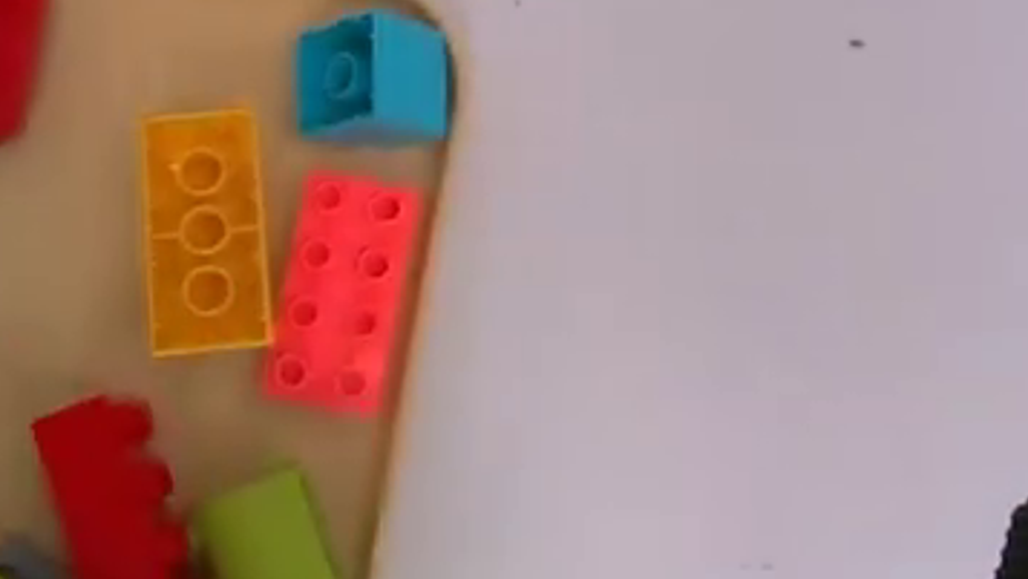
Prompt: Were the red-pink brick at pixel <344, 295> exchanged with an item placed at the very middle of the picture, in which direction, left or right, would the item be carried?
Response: left

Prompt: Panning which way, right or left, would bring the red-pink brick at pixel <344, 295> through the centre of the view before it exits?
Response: left

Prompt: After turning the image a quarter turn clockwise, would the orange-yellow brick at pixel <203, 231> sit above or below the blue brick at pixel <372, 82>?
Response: above

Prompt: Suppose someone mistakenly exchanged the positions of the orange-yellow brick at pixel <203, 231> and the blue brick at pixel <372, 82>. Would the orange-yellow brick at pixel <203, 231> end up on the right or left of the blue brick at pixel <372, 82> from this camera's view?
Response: right

